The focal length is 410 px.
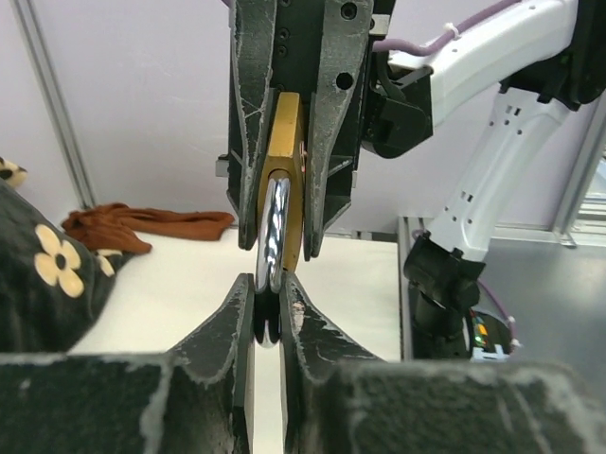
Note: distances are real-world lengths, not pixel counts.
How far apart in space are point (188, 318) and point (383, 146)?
1.421ft

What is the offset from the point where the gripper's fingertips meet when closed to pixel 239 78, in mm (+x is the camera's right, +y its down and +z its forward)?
(-16, -85, 32)

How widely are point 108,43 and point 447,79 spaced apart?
68.2 cm

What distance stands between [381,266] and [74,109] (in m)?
0.710

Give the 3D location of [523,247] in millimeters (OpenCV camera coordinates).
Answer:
(398, 37, 768)

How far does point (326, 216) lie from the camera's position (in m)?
0.197

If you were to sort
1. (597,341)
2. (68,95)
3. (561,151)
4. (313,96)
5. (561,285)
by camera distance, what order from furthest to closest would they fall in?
(68,95) > (561,151) > (561,285) > (597,341) > (313,96)

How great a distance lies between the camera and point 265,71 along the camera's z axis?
0.182 m

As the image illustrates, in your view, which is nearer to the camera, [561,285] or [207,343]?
[207,343]

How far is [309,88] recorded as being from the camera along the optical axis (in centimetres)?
19.9

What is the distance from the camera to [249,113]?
0.580 feet

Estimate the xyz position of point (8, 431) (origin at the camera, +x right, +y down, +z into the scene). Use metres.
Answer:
(-0.023, 0.016, 0.029)

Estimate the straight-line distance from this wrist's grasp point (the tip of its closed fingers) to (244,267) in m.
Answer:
0.585

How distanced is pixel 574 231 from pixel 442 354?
449mm

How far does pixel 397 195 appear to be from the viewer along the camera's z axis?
837 mm

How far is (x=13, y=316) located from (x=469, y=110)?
761 mm

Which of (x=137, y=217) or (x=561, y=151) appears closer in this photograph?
(x=561, y=151)

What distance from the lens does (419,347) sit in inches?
22.07

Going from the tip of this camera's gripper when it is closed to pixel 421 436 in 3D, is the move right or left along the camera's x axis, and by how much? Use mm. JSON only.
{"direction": "right", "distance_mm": 22}

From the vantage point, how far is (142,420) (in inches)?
1.21

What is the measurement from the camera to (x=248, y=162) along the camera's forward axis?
16.1 centimetres

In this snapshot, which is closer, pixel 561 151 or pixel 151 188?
pixel 561 151

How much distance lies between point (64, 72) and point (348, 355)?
3.069 ft

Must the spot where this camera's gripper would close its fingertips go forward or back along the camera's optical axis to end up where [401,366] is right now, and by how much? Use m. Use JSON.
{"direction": "back", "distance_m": 0.113}

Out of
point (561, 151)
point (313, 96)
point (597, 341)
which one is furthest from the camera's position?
point (561, 151)

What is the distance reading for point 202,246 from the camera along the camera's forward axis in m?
0.778

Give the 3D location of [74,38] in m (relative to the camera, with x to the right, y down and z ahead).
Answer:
(-0.443, -0.366, 0.759)
